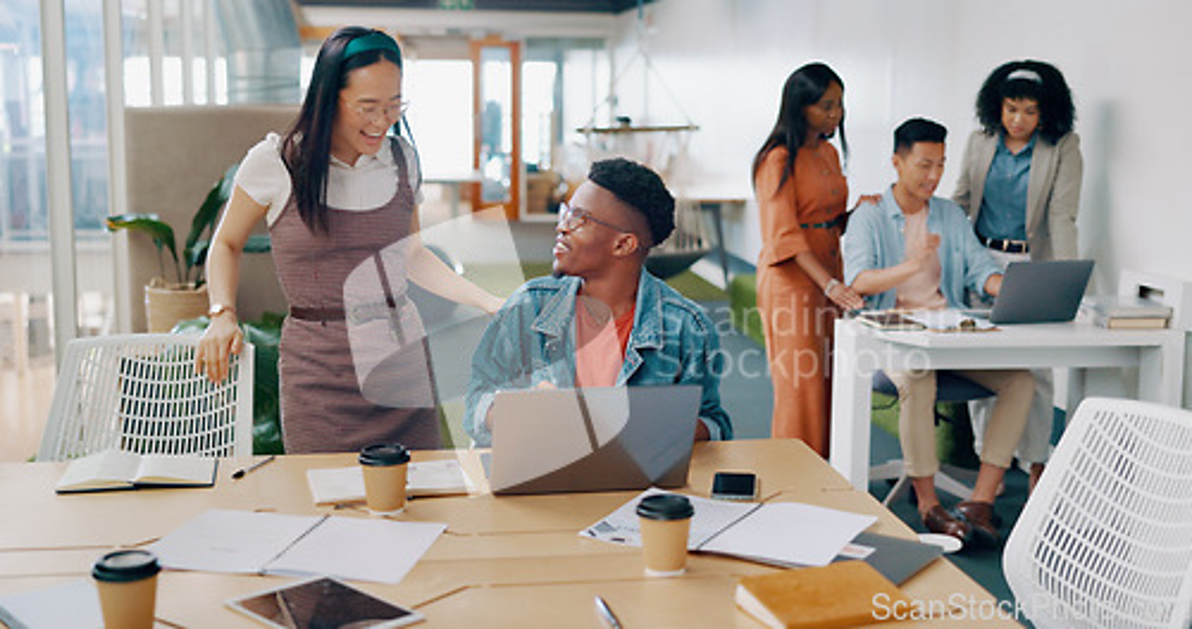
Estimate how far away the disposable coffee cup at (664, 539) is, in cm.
165.9
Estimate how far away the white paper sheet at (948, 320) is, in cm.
376.9
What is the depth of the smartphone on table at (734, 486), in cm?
204.1
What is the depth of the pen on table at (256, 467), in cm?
216.0
